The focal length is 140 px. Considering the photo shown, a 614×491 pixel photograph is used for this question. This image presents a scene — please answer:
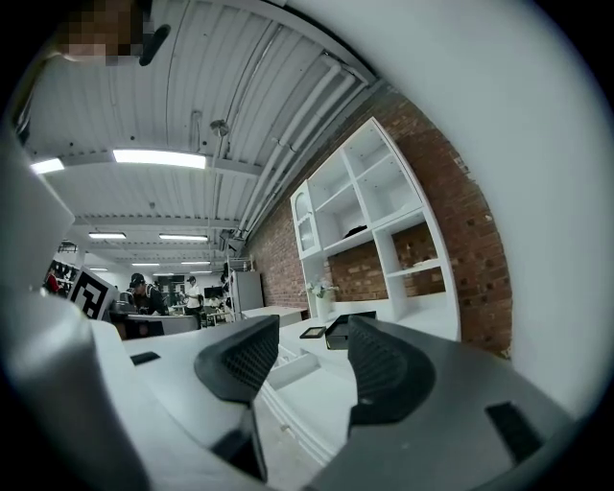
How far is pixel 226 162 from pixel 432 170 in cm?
227.6

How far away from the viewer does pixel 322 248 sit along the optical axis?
3.375ft

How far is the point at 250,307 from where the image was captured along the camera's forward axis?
2.589 metres

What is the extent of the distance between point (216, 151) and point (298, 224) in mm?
1389

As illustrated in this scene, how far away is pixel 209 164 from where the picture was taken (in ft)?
5.084

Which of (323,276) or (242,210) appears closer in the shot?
(323,276)

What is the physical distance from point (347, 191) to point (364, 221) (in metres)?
0.255

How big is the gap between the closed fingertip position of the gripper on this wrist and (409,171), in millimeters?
755

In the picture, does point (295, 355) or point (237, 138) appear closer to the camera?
point (295, 355)

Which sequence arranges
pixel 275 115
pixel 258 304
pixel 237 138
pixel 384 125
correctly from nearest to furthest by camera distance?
pixel 384 125, pixel 275 115, pixel 237 138, pixel 258 304

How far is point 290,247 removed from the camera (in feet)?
6.584

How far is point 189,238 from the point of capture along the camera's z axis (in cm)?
285.5

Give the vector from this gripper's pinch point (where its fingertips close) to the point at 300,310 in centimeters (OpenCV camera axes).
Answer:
(-11.7, 72.6, 157.5)

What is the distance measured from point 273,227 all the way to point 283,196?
0.582 metres

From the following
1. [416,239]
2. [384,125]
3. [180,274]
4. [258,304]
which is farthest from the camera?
[180,274]

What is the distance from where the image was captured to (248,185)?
2.303 meters

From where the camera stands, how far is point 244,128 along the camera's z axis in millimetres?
1365

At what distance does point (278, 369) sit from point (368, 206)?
0.915m

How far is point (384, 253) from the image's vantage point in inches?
27.53

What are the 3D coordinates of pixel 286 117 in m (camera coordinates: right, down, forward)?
(-0.285, -1.500, 1.344)

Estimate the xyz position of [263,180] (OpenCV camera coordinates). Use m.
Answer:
(-0.645, -0.893, 1.817)

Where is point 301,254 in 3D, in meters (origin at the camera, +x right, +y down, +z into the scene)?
(-0.077, 0.069, 1.211)

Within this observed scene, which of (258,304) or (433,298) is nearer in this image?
(433,298)

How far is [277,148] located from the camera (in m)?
1.378

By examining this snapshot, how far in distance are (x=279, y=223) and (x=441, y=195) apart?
2077 millimetres

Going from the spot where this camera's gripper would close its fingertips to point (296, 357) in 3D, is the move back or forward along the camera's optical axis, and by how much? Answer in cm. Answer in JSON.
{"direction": "forward", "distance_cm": 53.8}

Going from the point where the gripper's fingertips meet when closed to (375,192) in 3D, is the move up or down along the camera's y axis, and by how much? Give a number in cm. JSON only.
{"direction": "up", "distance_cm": 42.1}
